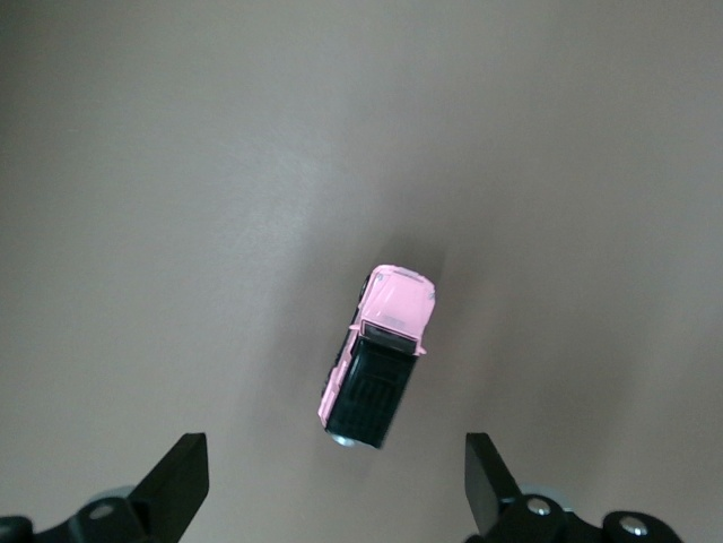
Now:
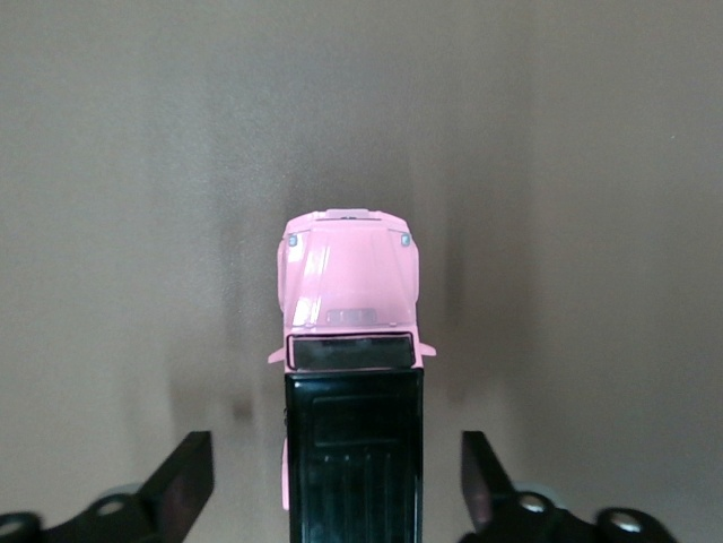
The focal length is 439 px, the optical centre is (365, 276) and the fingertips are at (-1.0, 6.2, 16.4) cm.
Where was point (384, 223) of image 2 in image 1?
[424, 284]
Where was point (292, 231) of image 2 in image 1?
[381, 268]
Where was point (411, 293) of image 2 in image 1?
[424, 321]
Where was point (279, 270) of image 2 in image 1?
[367, 288]
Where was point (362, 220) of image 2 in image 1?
[414, 279]
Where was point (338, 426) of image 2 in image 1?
[373, 366]
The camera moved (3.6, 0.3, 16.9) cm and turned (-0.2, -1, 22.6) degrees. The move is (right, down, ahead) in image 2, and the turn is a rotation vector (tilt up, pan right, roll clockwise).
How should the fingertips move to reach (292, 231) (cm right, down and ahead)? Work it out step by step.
Match in image 1: (381, 268)
Lens distortion: small
Without the rotation = (381, 268) rotated by (0.2, 1, -22.6) degrees = (384, 259)
Disparity in x = 384 - 292 = 92 px
Pixels from centre = 384 - 365 = 19 px
Depth = (focal length · move right - pixels from centre · move ahead) / disparity = (439 · 3.6 - 19 · 16.9) / 92 = (1580.4 - 321.1) / 92 = 1259.3 / 92 = 13.7 cm
Right of the camera = (x - centre x) · depth / focal length = (292 - 365) · 13.7 / 439 = -2.3 cm
Down from the camera = (y - centre y) · depth / focal length = (231 - 276) · 13.7 / 439 = -1.4 cm
From the fingertips = (right, down, depth) - fingertips = (-2.3, -1.4, 13.7) - (-1.0, 6.2, 16.4) = (-1.3, -7.6, -2.7) cm
If I closed now, would that point be between the fingertips? no
